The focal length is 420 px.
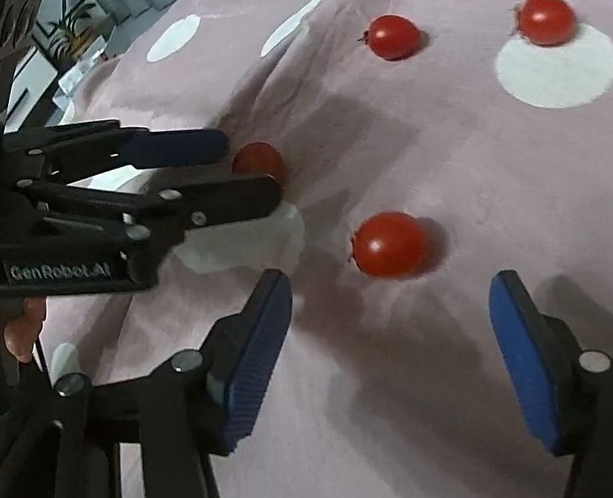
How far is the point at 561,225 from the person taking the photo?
143mm

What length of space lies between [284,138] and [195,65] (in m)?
0.17

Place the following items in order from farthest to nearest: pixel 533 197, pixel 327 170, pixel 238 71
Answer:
1. pixel 238 71
2. pixel 327 170
3. pixel 533 197

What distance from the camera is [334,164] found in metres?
0.22

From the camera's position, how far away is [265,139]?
9.67 inches

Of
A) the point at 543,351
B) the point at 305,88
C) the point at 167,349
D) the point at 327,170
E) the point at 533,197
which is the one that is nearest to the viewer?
the point at 543,351

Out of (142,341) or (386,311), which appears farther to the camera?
(142,341)

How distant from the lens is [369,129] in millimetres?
216

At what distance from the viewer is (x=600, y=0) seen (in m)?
0.17

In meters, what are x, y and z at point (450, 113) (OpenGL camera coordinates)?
(0.072, 0.068, -0.196)

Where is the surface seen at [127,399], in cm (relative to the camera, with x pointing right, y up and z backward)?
(-3.9, -3.3, -8.0)

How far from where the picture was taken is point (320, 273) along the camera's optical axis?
0.619 feet

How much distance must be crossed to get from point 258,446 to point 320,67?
214 millimetres

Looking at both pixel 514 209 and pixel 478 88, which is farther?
pixel 478 88

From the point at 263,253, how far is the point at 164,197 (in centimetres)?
6.4

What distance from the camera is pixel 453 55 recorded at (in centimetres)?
21.2

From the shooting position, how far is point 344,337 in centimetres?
14.9

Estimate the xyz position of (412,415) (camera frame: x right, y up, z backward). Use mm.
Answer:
(30, -52, -120)

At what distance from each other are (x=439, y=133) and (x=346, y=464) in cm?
15.5

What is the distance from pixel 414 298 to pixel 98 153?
0.16 meters

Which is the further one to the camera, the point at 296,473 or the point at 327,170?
the point at 327,170

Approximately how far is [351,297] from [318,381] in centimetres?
4.9

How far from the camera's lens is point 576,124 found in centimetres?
15.6
